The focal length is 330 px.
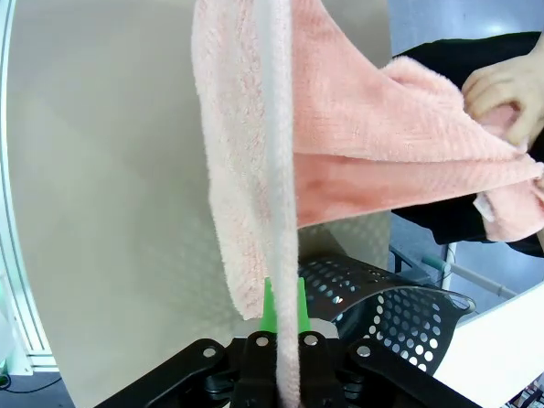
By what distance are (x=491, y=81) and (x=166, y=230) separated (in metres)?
0.454

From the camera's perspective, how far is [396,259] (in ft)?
4.955

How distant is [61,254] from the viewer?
0.402m

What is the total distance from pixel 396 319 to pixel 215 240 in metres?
0.314

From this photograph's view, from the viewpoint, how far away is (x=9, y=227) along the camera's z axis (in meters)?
0.487

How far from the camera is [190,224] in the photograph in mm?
453

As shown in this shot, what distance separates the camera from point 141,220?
431mm

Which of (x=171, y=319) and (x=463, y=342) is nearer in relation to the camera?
(x=171, y=319)

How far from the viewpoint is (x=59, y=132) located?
374 millimetres

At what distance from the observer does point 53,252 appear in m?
0.397

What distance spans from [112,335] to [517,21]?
9.770ft

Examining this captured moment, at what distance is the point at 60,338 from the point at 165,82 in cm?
42.0

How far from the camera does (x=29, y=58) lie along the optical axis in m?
0.337

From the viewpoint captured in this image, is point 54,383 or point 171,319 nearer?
point 171,319

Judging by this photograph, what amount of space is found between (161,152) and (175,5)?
21.0cm

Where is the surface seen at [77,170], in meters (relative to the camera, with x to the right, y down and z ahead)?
(-0.261, -0.047, 0.391)

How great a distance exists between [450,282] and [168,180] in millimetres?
1939

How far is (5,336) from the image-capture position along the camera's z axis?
1.578ft

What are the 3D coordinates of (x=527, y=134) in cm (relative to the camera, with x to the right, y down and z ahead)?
(27.8, -7.9, 28.0)

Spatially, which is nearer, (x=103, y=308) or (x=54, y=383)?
(x=103, y=308)

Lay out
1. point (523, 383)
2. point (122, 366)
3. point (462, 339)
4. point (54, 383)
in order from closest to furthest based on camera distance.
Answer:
point (122, 366)
point (462, 339)
point (523, 383)
point (54, 383)

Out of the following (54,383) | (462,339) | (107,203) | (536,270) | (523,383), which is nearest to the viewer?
(107,203)

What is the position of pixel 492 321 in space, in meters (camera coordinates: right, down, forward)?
(0.632, 0.331, 0.759)
